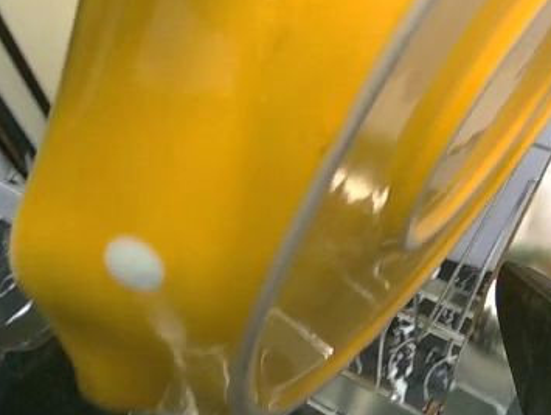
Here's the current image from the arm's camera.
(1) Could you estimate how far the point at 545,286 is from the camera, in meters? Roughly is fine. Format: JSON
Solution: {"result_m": 0.12}
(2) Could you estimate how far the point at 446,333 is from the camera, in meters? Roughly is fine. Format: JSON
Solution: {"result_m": 0.61}
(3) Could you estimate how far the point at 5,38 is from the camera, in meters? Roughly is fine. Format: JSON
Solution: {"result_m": 0.23}
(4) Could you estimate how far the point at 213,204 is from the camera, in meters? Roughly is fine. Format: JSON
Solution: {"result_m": 0.06}
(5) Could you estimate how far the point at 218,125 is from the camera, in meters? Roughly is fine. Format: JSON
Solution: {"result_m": 0.05}
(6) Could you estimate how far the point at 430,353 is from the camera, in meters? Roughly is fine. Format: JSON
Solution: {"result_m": 0.62}
